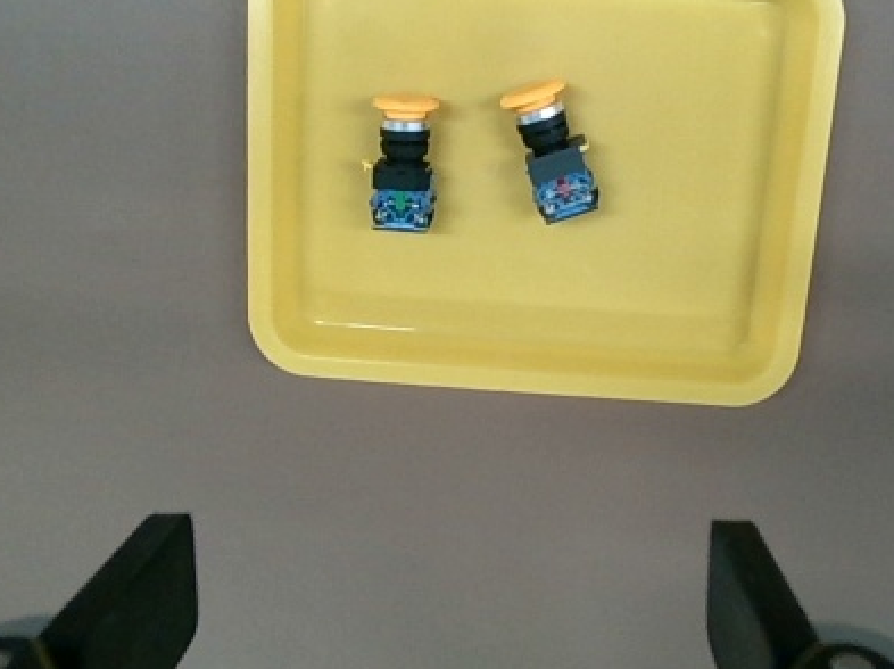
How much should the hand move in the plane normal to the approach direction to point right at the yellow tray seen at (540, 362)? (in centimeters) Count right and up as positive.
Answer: (2.7, -7.2)
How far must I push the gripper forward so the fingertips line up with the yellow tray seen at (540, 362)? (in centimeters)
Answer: 37.6
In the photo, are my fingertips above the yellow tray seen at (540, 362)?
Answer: no
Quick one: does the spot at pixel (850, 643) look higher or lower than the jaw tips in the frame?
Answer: lower
